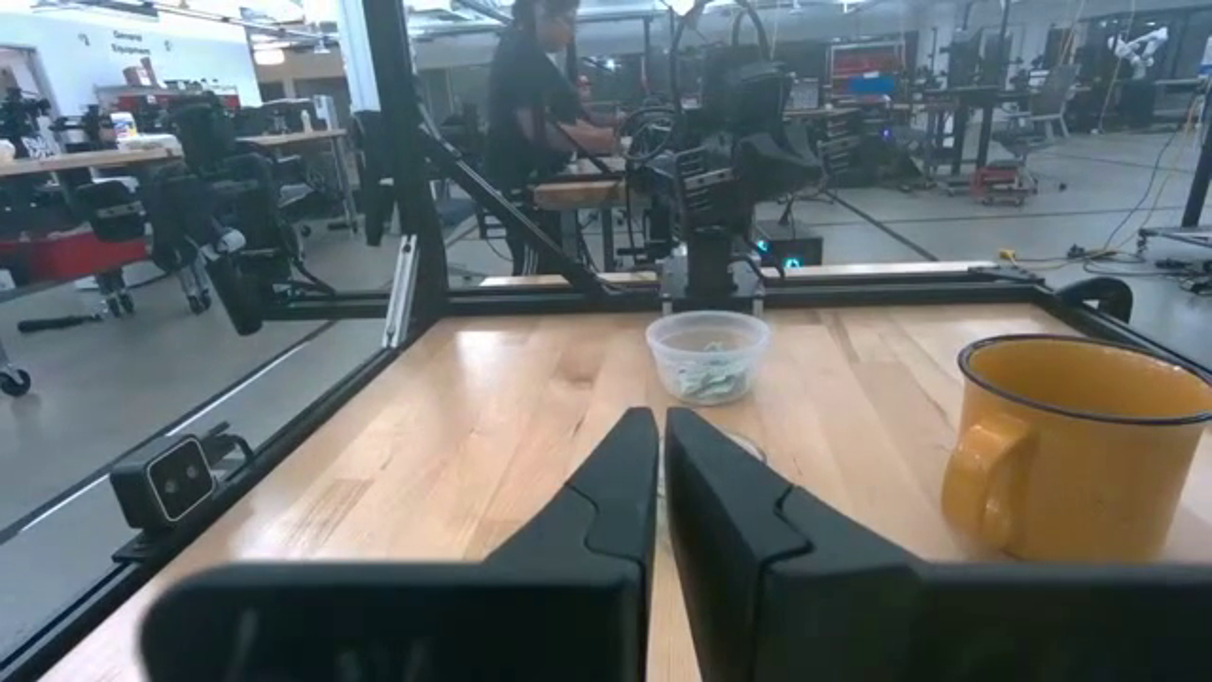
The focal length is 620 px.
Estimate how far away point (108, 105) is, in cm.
381.6
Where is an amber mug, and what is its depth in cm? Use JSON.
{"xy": [1084, 417], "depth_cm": 27.7}
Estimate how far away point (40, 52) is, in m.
3.557
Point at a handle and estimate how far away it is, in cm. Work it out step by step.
Location: (978, 484)
Edges: (973, 535), (993, 415)
Size in the image = √((993 - 973)² + (535 - 415)²) = 122 px
True size ≈ 6.0 cm
Depth = focal length · true size / size in the image = 620 · 6.0 / 122 = 30.5 cm
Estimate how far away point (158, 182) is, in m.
0.711
